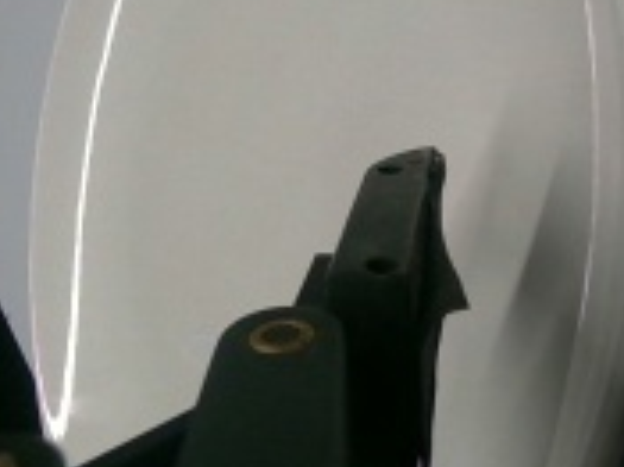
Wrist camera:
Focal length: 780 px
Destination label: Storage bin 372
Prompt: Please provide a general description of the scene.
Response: A dark mechanical gripper extends upwards from the bottom of the view in front of a smooth, pale grey surface. The surface has curved, shiny edges on both sides, and soft shadows fall on its right side. The image is somewhat blurry, and the nature of the pale object is not clear.

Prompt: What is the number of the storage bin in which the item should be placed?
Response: The item should be placed in storage bin 372.

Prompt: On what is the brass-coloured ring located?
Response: The brass-coloured ring is on the rounded end of a dark part of the gripper.

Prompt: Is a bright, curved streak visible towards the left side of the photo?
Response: Yes, a bright, curved streak is visible towards the left side.

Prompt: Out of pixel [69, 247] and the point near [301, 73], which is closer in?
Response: the point near [301, 73]

